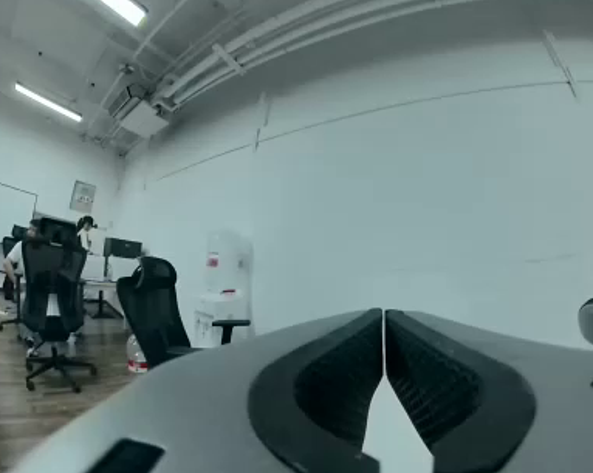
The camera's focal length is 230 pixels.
(1) Which is the far one, the point at (519, 141) or the point at (369, 67)?
Solution: The point at (369, 67) is further.
(2) Which is closer to where the photo was taken from, the point at (451, 127) or the point at (401, 61)?
Solution: Going with the point at (451, 127).
(3) I'm trying to tell which is farther from the camera, the point at (369, 180) or the point at (219, 39).
Solution: The point at (219, 39) is more distant.
